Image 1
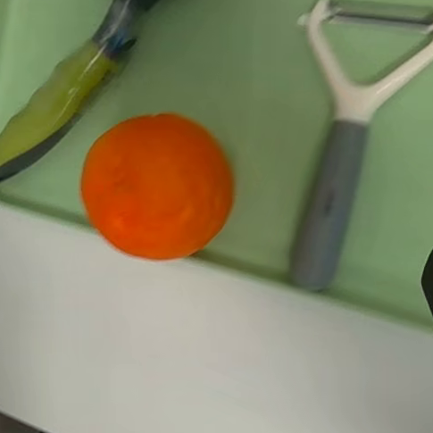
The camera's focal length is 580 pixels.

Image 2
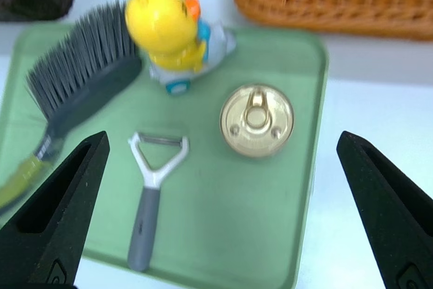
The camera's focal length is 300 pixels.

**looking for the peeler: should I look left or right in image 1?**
right

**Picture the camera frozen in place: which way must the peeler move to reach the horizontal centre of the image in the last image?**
right

